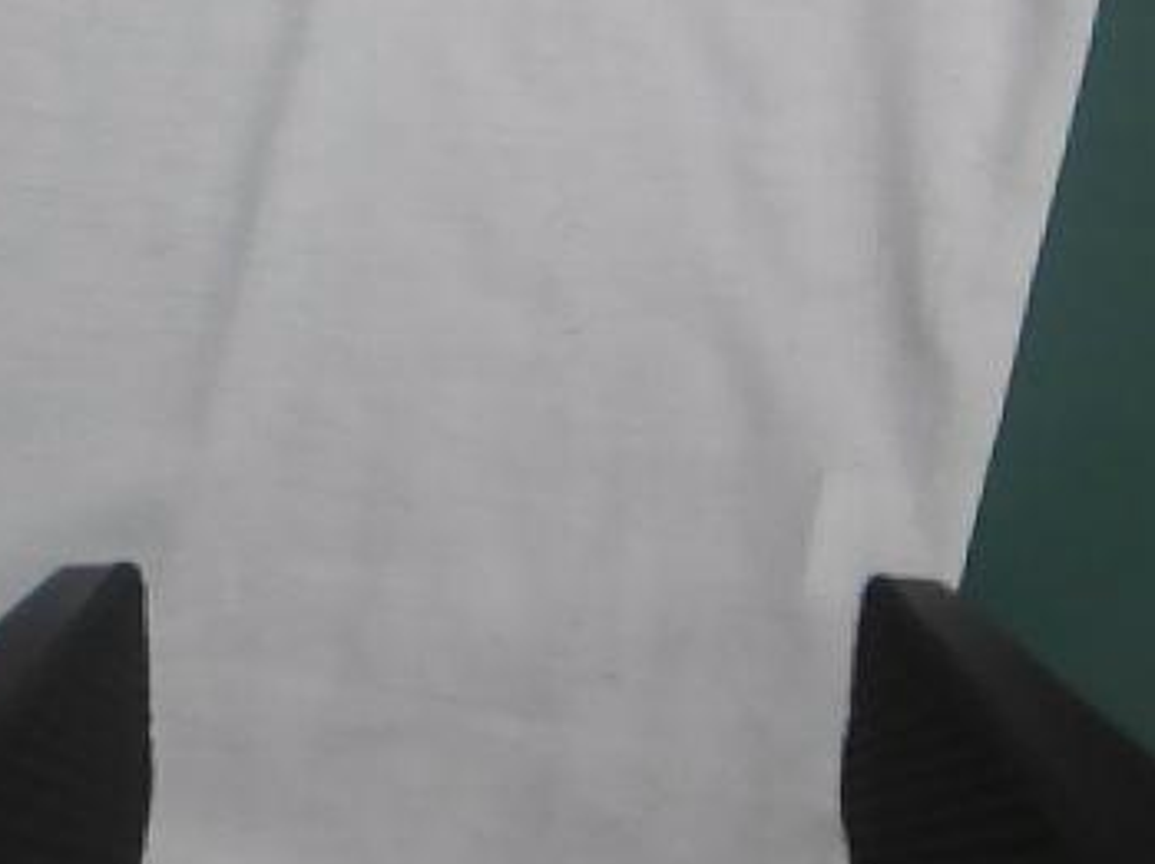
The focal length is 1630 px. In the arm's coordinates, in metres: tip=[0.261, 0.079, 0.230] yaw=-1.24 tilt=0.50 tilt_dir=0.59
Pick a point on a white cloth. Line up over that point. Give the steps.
White cloth: at (339, 84)
Where the gripper would land: (603, 562)
Gap right in the image: about -0.047 m
Gap up in the image: about 0.081 m
Image right, in the arm's axes = (cos(yaw), sin(yaw)) = (cos(-1.24), sin(-1.24)) = (0.325, -0.946)
Image up, in the arm's axes = (-sin(yaw), cos(yaw)) = (0.946, 0.325)
Move = gap right * image right + gap up * image up = -0.047 * (0.325, -0.946) + 0.081 * (0.946, 0.325) = (0.061, 0.071) m
Target = tip + move = (0.261, 0.079) + (0.061, 0.071) = (0.322, 0.150) m
Length of the move = sqrt(0.061^2 + 0.071^2) = 0.094 m
Lined up before the move (within 0.02 m)? 0.094 >= 0.02, so no
